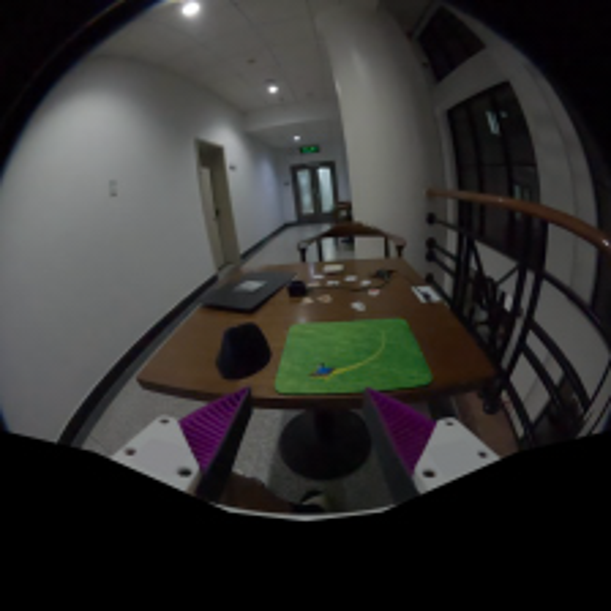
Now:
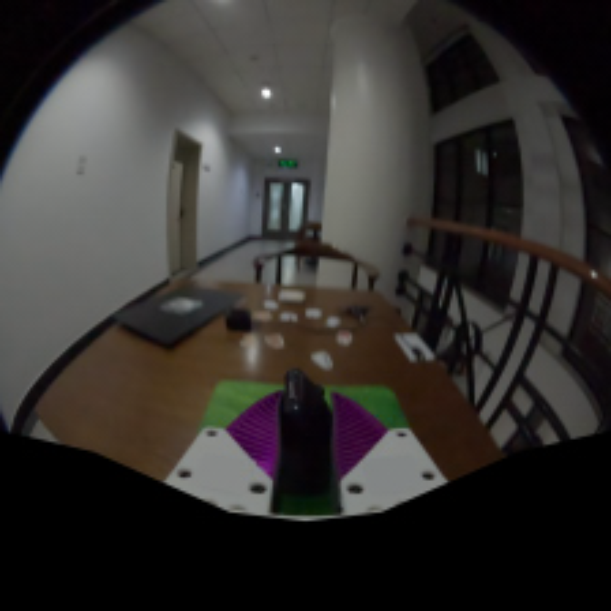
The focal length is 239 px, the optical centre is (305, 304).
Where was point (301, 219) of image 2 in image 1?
[333, 200]
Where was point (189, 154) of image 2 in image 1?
[213, 158]
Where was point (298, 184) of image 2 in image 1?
[323, 167]
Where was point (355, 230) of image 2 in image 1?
[385, 207]
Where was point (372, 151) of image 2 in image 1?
[386, 132]
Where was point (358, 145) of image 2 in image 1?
[373, 129]
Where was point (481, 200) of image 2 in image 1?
[500, 161]
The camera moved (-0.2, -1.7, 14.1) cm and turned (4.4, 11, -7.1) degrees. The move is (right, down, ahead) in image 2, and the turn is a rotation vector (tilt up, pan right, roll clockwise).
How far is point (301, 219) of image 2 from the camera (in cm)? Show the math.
Same point in image 1: (333, 200)
Lens distortion: too large to triangulate
Depth by eye: about 581.4 cm
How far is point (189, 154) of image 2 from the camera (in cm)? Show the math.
Same point in image 1: (213, 158)
Lens distortion: too large to triangulate
Depth by eye: about 247.0 cm
